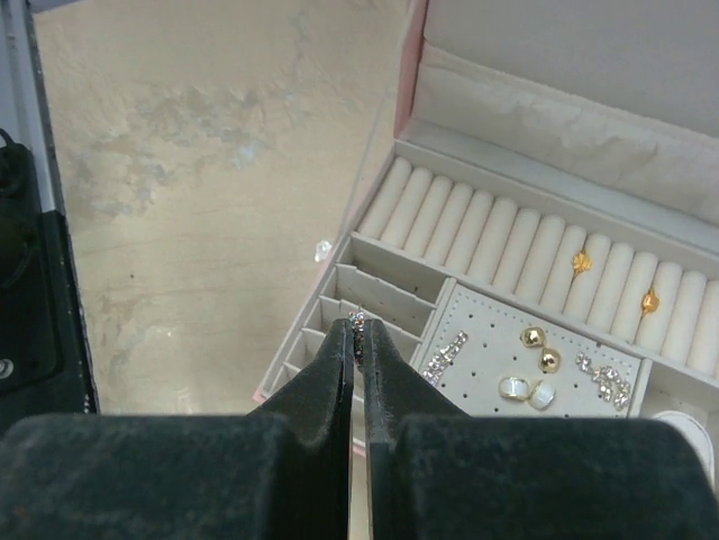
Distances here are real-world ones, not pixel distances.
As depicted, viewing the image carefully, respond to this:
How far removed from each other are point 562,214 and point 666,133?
0.214 ft

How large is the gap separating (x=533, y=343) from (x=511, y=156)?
0.354 feet

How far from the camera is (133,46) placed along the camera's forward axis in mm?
445

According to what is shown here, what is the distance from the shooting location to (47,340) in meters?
0.333

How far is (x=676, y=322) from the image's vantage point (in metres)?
0.256

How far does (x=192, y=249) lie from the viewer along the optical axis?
0.365 metres

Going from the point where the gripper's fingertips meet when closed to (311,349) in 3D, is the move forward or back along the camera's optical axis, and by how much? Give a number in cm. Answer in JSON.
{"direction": "forward", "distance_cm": 11.3}

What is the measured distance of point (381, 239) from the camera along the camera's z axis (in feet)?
0.929

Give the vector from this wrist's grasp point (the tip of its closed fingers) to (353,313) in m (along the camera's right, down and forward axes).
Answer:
(-0.003, 0.006, 0.113)

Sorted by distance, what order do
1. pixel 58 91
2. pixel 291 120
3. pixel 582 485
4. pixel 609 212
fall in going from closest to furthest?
pixel 582 485, pixel 609 212, pixel 291 120, pixel 58 91

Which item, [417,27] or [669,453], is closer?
[669,453]

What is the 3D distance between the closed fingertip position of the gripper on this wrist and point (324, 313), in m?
0.121

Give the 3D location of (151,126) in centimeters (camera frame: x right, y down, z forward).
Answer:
(-17.4, -12.0, 41.0)

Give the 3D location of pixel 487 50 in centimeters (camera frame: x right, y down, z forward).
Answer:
(6.4, -11.0, 24.5)

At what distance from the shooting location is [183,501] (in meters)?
0.030

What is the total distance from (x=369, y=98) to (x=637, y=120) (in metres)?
0.224

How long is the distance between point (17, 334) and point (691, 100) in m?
0.423

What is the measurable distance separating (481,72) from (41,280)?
0.328 meters

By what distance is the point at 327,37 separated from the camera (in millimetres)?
435

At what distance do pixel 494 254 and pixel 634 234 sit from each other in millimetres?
77

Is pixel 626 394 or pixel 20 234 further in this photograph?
pixel 20 234

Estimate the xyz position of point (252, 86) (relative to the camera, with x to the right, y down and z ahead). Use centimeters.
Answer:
(-9.2, -15.7, 41.9)

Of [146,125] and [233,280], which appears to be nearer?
[233,280]

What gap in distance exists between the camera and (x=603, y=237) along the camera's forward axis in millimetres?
276

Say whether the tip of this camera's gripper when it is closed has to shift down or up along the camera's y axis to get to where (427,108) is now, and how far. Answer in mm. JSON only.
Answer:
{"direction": "up", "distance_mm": 110}

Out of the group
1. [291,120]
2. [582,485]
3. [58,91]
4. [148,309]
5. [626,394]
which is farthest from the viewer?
[58,91]

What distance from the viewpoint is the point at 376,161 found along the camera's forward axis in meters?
0.383
